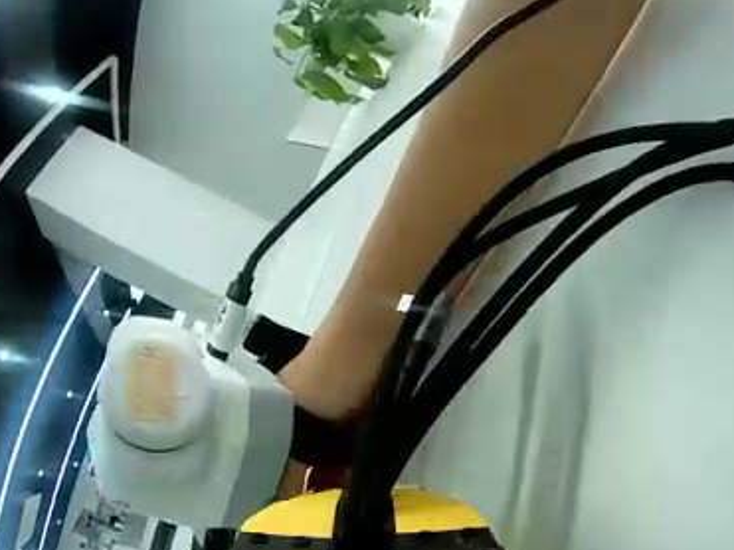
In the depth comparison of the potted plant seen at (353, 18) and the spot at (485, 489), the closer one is the spot at (485, 489).
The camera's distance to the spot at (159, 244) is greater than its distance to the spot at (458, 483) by 8.1 ft.
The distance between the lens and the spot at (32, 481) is 12.1 ft.
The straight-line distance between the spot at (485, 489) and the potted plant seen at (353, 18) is 2.9 ft.
